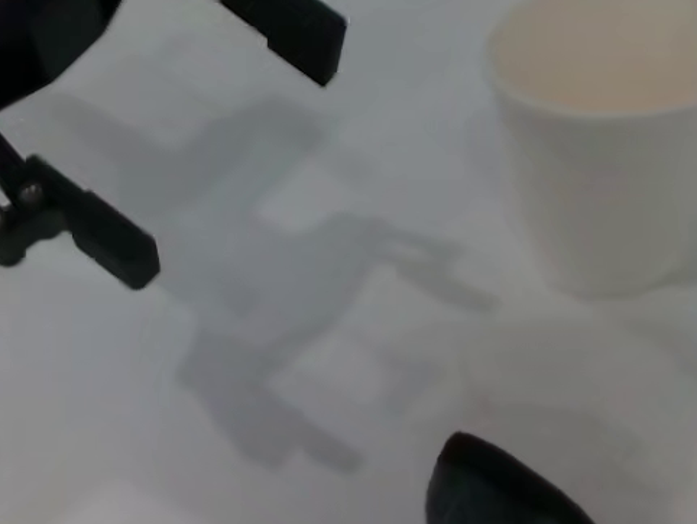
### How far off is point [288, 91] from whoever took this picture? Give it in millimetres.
About 409 mm

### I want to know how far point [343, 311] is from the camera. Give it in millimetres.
About 314 mm

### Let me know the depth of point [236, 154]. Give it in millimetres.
About 385 mm

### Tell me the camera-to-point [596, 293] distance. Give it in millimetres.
About 301 mm

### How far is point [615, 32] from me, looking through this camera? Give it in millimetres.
About 276 mm

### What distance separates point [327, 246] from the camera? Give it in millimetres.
About 337 mm

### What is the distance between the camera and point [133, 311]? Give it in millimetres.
About 330 mm

